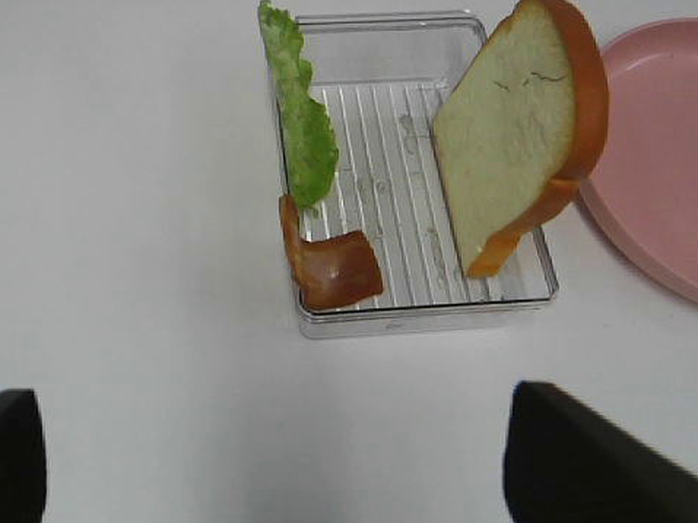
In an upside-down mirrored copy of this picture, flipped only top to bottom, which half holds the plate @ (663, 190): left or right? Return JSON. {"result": "right"}
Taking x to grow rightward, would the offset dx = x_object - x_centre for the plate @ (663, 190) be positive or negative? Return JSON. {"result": "positive"}
